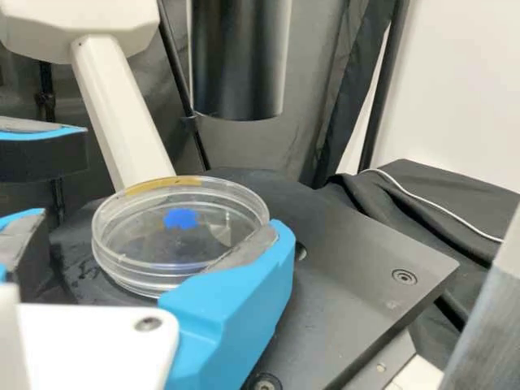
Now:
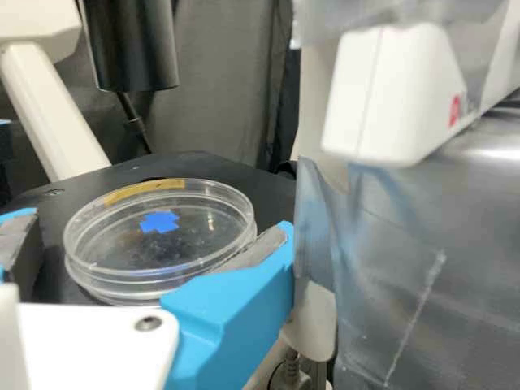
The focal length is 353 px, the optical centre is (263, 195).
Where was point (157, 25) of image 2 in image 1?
[271, 46]
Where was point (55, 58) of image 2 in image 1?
[129, 53]
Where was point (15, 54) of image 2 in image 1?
[92, 47]
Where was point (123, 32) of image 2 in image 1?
[234, 52]
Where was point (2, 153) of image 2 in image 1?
[73, 162]
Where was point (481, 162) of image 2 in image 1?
out of view
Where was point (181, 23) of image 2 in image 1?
hidden
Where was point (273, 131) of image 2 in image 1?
[324, 137]
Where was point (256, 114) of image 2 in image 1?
[309, 119]
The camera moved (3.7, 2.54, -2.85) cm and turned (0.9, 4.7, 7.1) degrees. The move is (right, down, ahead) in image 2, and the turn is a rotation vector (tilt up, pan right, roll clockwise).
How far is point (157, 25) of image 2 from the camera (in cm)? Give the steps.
In image 1: (271, 46)
Lens distortion: small
Corrected for the turn = (271, 46) rotated by (-0.9, -4.7, -7.1) degrees = (224, 54)
Parallax in x = 224 - 157 = 67 px
Pixels from centre = 224 - 263 = -39 px
Depth = (focal length * move right - pixels from centre * move ahead) / parallax = (353 * 3.7 - (-39) * (-2.85)) / 67 = (1306.1 - 111.15) / 67 = 1194.95 / 67 = 17.8 cm
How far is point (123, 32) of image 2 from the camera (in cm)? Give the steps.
In image 1: (234, 52)
Lens distortion: small
Corrected for the turn = (234, 52) rotated by (-0.9, -4.7, -7.1) degrees = (188, 63)
Parallax in x = 188 - 123 = 65 px
Pixels from centre = 188 - 263 = -75 px
Depth = (focal length * move right - pixels from centre * move ahead) / parallax = (353 * 3.7 - (-75) * (-2.85)) / 65 = (1306.1 - 213.75) / 65 = 1092.35 / 65 = 16.8 cm
